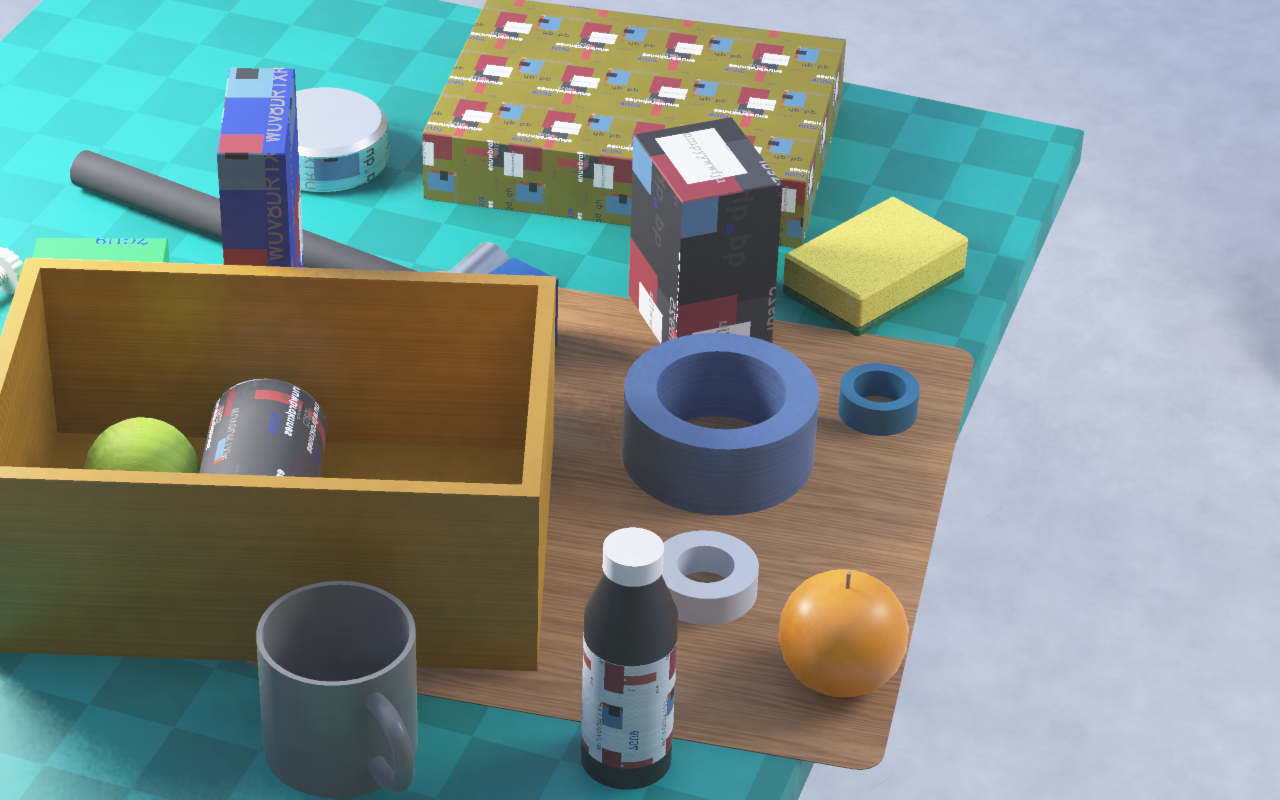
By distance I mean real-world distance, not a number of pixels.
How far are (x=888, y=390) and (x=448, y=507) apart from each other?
372mm

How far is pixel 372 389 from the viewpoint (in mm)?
1776

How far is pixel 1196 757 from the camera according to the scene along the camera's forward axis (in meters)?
2.632

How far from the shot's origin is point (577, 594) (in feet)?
5.580

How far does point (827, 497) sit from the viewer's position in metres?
1.776

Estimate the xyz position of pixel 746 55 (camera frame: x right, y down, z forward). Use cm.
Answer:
(7.2, -23.3, 207.7)

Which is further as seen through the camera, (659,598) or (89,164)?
(89,164)

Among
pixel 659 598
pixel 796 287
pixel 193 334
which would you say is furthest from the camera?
pixel 796 287

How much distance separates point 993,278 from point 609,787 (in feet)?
1.741

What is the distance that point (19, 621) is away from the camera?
1635 mm

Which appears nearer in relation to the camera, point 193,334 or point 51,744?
point 51,744

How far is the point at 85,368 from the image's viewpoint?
1.771m

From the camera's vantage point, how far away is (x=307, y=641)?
1.601 m

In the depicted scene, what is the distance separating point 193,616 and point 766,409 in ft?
1.245

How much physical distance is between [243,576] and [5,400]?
165 mm

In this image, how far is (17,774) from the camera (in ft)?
5.169

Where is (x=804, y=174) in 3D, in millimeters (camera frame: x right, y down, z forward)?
(105, -144, 1959)
